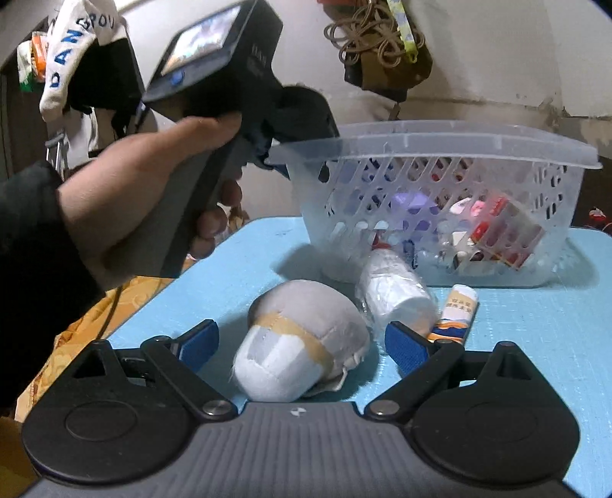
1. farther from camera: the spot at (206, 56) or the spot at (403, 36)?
spot at (403, 36)
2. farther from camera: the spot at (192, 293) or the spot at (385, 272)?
spot at (192, 293)
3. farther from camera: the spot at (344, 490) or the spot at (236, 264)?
spot at (236, 264)
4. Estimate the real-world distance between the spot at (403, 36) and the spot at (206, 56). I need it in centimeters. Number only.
71.4
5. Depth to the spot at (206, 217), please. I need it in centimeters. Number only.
15.2
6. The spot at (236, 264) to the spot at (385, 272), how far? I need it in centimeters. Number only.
18.4
